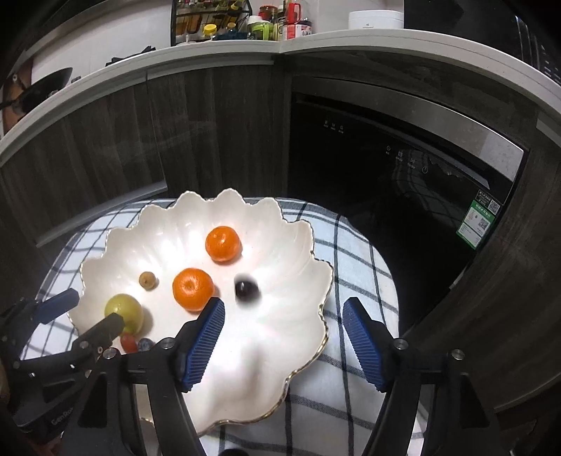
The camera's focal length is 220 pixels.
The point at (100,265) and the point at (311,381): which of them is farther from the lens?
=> point at (100,265)
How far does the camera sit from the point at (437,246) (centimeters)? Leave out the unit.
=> 30.9
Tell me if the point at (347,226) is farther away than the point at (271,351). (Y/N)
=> Y
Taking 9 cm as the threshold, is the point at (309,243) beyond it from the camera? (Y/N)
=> Y
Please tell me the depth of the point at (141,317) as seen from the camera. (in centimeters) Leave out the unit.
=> 18.2
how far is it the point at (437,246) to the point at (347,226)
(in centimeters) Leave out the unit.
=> 17.3
